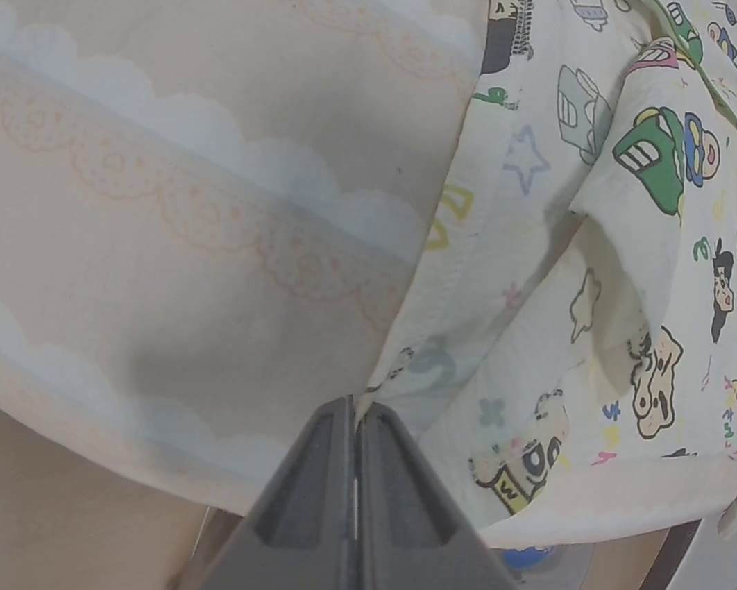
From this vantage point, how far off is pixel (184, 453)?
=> 9.1 cm.
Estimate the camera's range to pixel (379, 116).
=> 9.8 cm.
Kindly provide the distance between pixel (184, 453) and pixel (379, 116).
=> 11.2 cm.
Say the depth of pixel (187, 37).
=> 7.9 cm.
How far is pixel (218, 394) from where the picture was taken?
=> 9.1 cm.
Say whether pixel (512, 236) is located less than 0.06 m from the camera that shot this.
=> No.
